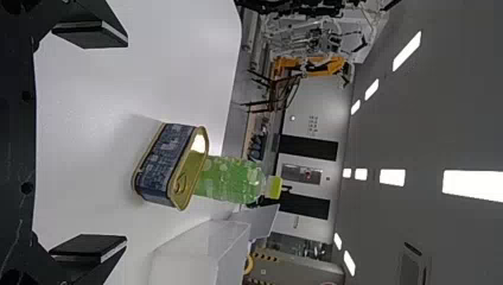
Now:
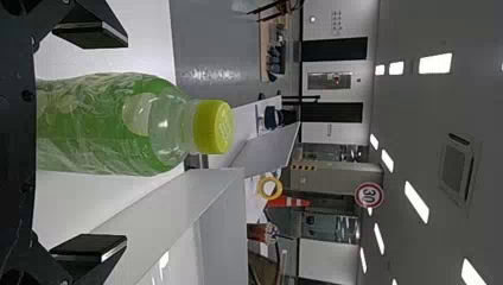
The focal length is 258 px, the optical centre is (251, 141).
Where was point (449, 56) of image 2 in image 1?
[403, 172]
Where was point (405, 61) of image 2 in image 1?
[368, 169]
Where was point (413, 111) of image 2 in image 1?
[374, 215]
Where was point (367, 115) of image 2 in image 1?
[332, 213]
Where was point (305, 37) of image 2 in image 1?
[284, 132]
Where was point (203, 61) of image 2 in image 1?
hidden
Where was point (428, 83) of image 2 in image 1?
[388, 193]
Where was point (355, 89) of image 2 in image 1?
[324, 186]
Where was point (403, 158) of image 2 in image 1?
[365, 262]
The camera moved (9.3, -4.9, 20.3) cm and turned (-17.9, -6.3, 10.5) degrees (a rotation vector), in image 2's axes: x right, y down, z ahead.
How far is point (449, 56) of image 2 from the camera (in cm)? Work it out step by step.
Match in image 1: (403, 172)
Lens distortion: small
With the camera's turn undone = (403, 172) rotated by (17.9, 6.3, -10.5) degrees = (445, 56)
Parallax in x = 445 - 449 = -4 px, too small to triangulate
Depth by eye ~ 373.6 cm
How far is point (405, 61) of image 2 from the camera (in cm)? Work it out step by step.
Match in image 1: (368, 169)
Lens distortion: small
With the camera's turn undone = (368, 169) rotated by (17.9, 6.3, -10.5) degrees = (404, 60)
Parallax in x = 404 - 405 = -1 px, too small to triangulate
Depth by eye ~ 594.9 cm
